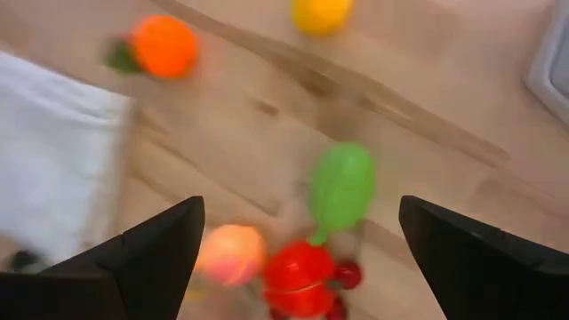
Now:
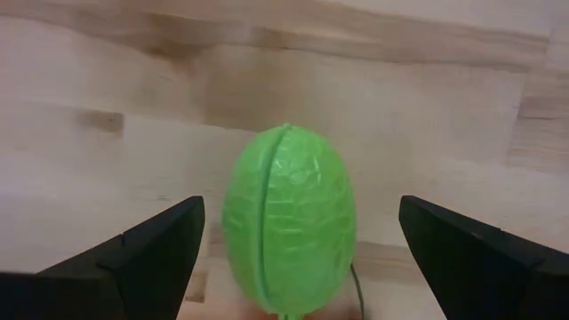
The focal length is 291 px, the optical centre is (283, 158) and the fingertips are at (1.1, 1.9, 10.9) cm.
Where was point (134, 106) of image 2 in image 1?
[286, 108]
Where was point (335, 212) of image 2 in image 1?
[364, 194]
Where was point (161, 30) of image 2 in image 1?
[312, 78]
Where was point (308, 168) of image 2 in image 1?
[359, 172]
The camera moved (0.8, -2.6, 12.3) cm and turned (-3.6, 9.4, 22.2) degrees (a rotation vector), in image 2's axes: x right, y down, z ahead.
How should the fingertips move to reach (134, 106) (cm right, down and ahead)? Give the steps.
Same point in image 1: (286, 108)
Lens distortion: small
Without the rotation = (286, 108) rotated by (3.6, -9.4, -22.2) degrees = (215, 100)
Disparity in x = 215 - 134 = 81 px
Pixels from centre = 215 - 283 = -68 px
Depth = (focal length * move right - pixels from centre * move ahead) / disparity = (291 * 0.8 - (-68) * 12.3) / 81 = (232.8 - (-836.4)) / 81 = 1069.2 / 81 = 13.2 cm
Right of the camera = (x - centre x) * depth / focal length = (134 - 283) * 13.2 / 291 = -6.8 cm
Down from the camera = (y - centre y) * depth / focal length = (106 - 158) * 13.2 / 291 = -2.4 cm
From the fingertips = (right, down, depth) - fingertips = (-6.8, -2.4, 13.2) - (1.1, 1.9, 10.9) = (-7.9, -4.3, 2.3) cm
Between the fingers? no
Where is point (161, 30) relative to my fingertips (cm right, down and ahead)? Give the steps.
Same point in image 1: (312, 78)
Lens distortion: small
Without the rotation = (312, 78) rotated by (3.6, -9.4, -22.2) degrees = (229, 62)
Disparity in x = 229 - 161 = 68 px
Pixels from centre = 229 - 283 = -54 px
Depth = (focal length * move right - pixels from centre * move ahead) / disparity = (291 * 0.8 - (-54) * 12.3) / 68 = (232.8 - (-664.2)) / 68 = 897 / 68 = 13.2 cm
Right of the camera = (x - centre x) * depth / focal length = (161 - 283) * 13.2 / 291 = -5.5 cm
Down from the camera = (y - centre y) * depth / focal length = (30 - 158) * 13.2 / 291 = -5.8 cm
From the fingertips = (right, down, depth) - fingertips = (-5.5, -5.8, 13.2) - (1.1, 1.9, 10.9) = (-6.6, -7.7, 2.3) cm
Between the fingers? no
